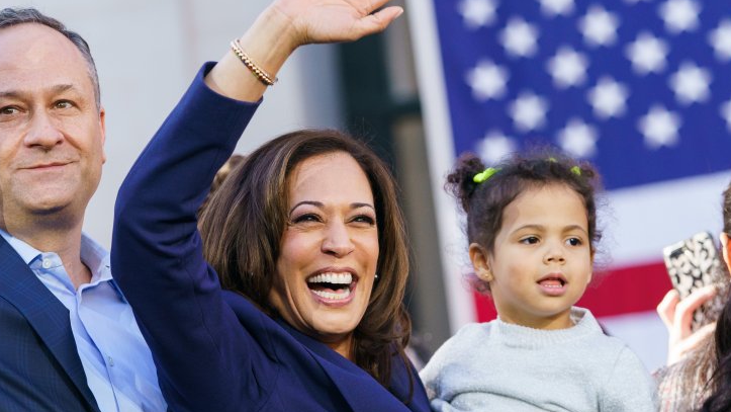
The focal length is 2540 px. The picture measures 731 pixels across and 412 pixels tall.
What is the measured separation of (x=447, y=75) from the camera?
1165 cm

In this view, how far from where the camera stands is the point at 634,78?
11393 millimetres

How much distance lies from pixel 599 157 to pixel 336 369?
263 inches

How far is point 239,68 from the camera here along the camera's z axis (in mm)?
4200

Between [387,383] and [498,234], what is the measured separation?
110 cm

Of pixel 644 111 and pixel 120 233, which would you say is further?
pixel 644 111

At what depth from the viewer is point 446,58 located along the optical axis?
11.7 meters

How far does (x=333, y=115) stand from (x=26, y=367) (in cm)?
842

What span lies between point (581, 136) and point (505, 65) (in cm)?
50

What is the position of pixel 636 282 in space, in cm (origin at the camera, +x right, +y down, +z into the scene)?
(119, 34, 1118)

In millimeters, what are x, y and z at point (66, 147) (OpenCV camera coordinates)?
(-574, -113, 4875)

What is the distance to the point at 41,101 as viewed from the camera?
4901 mm

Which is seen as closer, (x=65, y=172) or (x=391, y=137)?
(x=65, y=172)

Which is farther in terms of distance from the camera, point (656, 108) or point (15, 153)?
point (656, 108)

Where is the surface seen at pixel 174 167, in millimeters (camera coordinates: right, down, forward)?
(-307, -62, 4078)

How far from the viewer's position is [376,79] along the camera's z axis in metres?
12.9

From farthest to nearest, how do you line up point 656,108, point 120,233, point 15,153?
point 656,108 → point 15,153 → point 120,233

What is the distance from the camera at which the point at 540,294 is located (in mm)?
6015

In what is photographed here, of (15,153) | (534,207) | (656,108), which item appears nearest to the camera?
(15,153)

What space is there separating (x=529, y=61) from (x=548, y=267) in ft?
18.2

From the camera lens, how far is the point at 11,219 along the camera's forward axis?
4.88 m

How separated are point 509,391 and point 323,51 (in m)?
7.25

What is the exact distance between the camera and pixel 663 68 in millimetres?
11356
